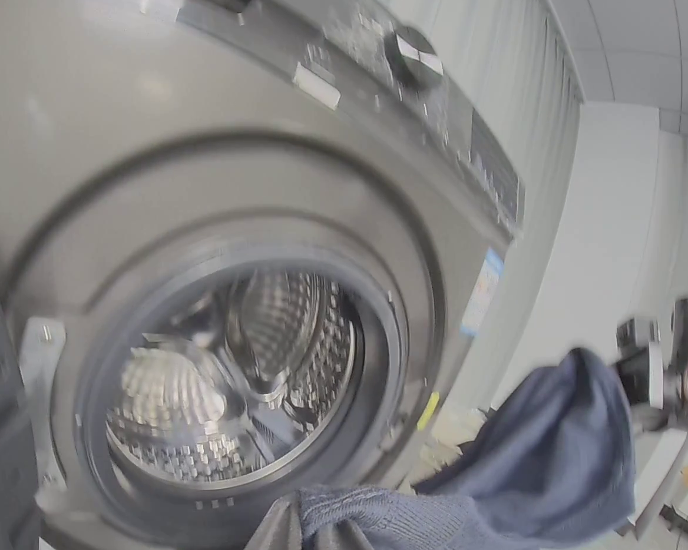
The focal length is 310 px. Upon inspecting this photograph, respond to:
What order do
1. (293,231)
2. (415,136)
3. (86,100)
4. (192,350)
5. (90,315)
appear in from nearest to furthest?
(86,100) < (90,315) < (293,231) < (415,136) < (192,350)

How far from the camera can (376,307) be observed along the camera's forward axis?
0.940 ft

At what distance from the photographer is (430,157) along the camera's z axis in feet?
0.91

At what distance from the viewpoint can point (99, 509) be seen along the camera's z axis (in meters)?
0.15

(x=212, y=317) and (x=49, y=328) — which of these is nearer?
(x=49, y=328)

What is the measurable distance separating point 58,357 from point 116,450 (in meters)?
0.15

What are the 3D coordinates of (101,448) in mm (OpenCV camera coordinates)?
(-169, 116, 150)

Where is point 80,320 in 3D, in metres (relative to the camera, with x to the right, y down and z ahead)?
(-0.154, 0.020, 0.139)

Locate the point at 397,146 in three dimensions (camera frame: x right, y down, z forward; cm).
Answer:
(4.5, -10.7, 25.2)

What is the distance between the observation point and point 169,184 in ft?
0.53

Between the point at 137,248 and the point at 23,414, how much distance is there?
0.370 ft

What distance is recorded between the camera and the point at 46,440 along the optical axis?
0.12 m

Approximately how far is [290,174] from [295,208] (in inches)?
0.95

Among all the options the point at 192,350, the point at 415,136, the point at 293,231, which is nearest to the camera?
the point at 293,231

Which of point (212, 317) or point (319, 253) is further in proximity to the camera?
point (212, 317)

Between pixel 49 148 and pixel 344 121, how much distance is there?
18.4 centimetres

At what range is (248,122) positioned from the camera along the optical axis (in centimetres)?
17.7

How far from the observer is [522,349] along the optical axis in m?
2.17

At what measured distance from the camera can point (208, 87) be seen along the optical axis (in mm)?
157

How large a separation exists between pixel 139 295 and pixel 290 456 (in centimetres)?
32.5

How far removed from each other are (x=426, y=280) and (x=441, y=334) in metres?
0.09

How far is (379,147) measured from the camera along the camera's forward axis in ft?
0.79

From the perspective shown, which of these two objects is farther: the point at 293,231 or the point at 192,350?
the point at 192,350
